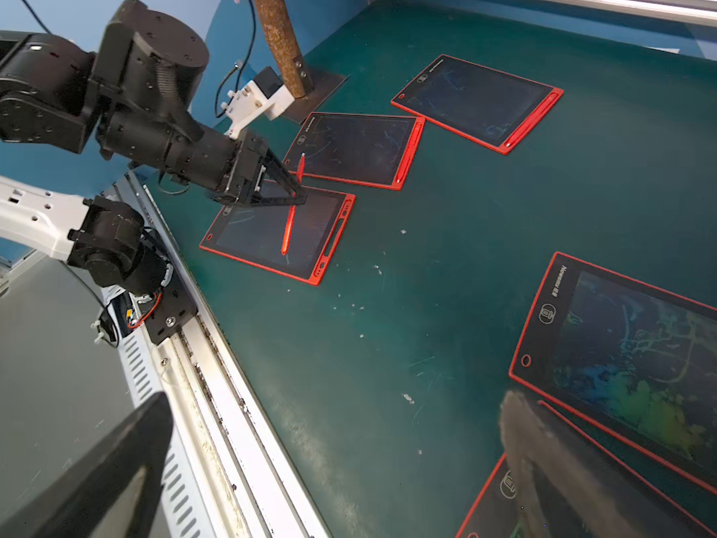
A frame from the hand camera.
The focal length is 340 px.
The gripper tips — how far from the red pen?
41.1 cm
